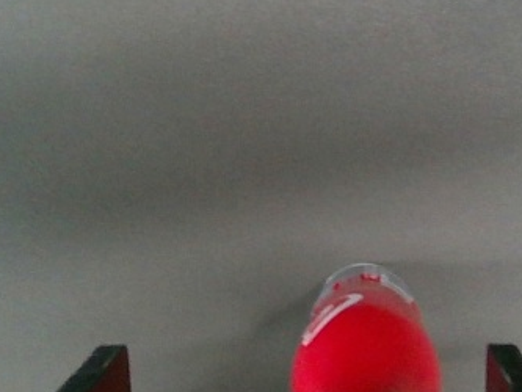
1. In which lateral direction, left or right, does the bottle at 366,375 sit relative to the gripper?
right
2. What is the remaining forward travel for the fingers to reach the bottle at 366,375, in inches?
0.3in
